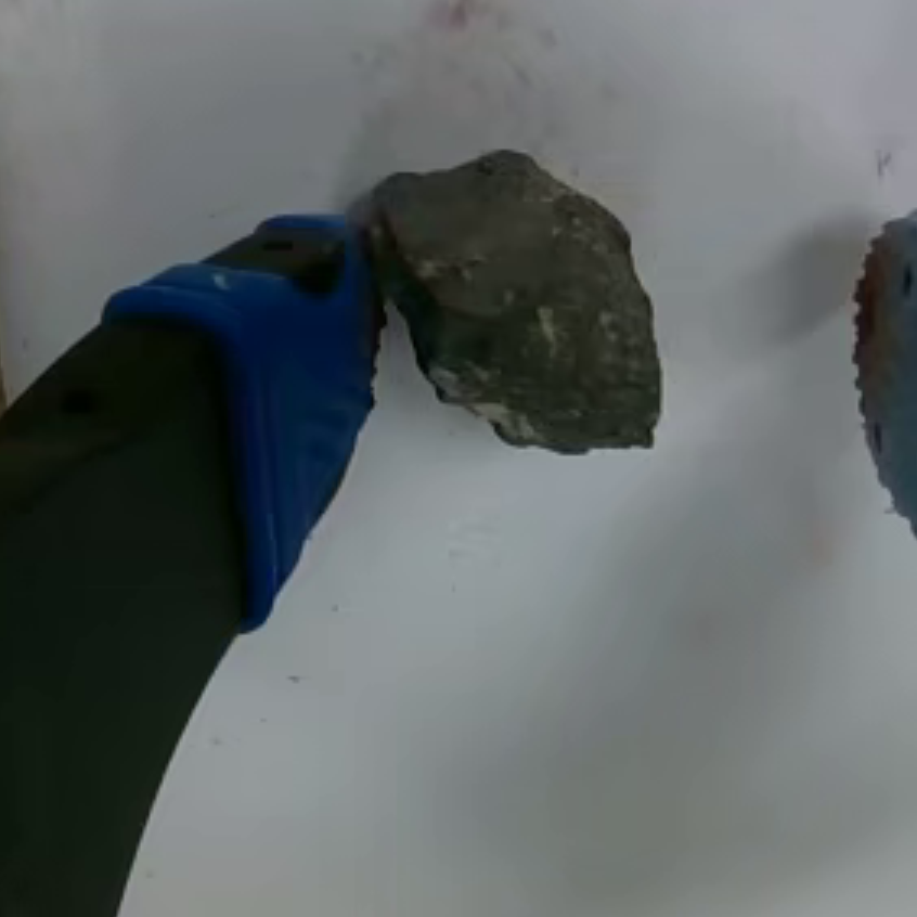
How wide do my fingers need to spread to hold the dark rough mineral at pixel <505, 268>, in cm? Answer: 2.2 centimeters
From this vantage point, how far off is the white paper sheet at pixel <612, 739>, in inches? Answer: 5.6 inches
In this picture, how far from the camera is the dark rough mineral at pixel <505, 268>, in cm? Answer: 10.6 centimeters
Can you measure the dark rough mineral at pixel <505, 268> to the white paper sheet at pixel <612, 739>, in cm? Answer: 6.5 centimeters
